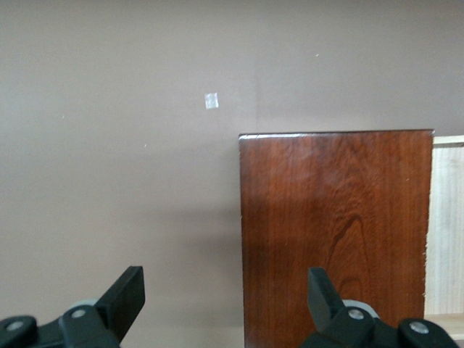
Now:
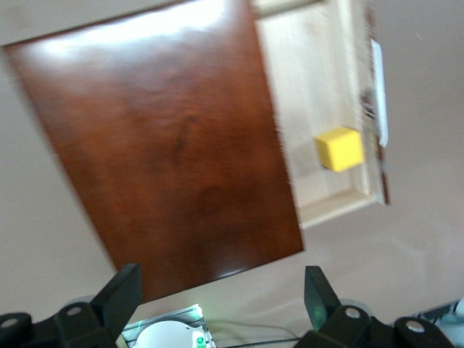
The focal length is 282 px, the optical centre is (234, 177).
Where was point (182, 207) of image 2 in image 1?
hidden
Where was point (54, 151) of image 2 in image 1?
[241, 213]
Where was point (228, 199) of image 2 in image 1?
[364, 292]
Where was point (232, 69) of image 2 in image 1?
[401, 188]
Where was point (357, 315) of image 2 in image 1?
on the gripper
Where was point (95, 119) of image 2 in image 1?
[282, 198]
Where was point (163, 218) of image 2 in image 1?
[303, 293]
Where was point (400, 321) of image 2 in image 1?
on the gripper
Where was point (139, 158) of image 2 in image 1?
[304, 237]
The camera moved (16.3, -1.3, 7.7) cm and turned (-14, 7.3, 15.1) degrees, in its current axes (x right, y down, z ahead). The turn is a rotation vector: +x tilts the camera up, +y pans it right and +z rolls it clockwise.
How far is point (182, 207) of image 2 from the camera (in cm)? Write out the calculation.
Match in image 1: hidden, so can't triangulate
Estimated depth ≈ 35.8 cm
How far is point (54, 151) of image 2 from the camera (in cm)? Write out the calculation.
Match in image 1: (241, 213)
Lens distortion: small
Without the rotation = (241, 213) rotated by (14, -7.3, -15.1) degrees = (205, 146)
Parallax in x = 205 − 54 = 151 px
Pixels from centre = 205 − 234 = -29 px
Depth = (focal length × move right − pixels from centre × move ahead) / parallax = (282 × 16.3 − (-29) × 7.7) / 151 = (4596.6 − (-223.3)) / 151 = 4819.9 / 151 = 31.9 cm
